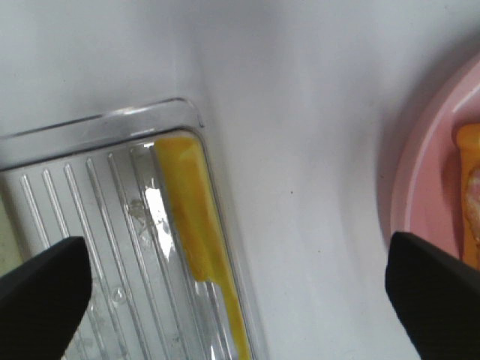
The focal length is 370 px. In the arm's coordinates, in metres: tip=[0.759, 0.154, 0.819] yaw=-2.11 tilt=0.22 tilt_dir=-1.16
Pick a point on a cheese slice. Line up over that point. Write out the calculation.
Cheese slice: pixel (199, 226)
Spot straight below the gripper: (215, 191)
Offset right in the picture: about -0.009 m
Offset up in the picture: about -0.017 m
Picture right, in the arm's axes = (cos(yaw), sin(yaw)) = (cos(-2.11), sin(-2.11)) = (-0.513, -0.858)
Picture up, in the arm's axes = (-sin(yaw), cos(yaw)) = (0.858, -0.513)
Move = offset right * picture right + offset up * picture up = -0.009 * (-0.513, -0.858) + (-0.017) * (0.858, -0.513) = (-0.010, 0.016) m
New position = tip + move = (0.759, 0.154) + (-0.010, 0.016) = (0.749, 0.170) m
Distance to move = sqrt((-0.010)^2 + 0.016^2) = 0.019 m
Already lined up (within 0.02 m)? 0.019 < 0.02, so yes
